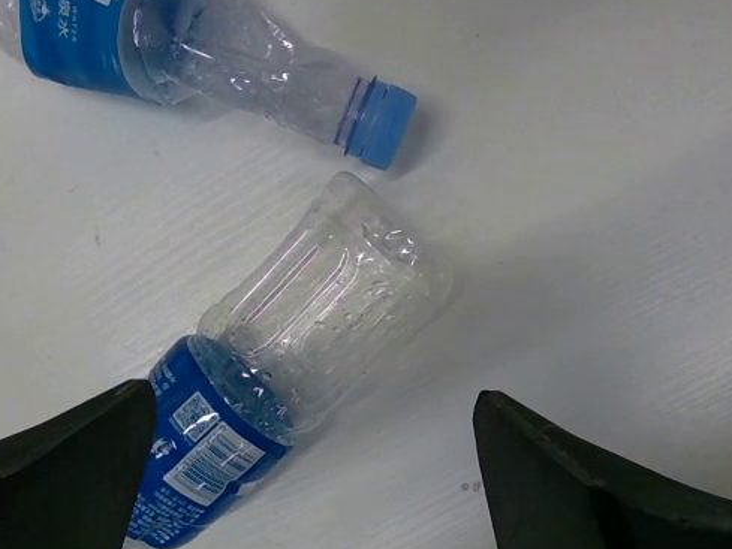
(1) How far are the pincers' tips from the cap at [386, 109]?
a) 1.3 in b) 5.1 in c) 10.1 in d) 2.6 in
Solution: b)
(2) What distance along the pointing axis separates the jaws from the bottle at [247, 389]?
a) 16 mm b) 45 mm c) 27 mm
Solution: b)
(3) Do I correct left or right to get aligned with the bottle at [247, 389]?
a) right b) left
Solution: b)
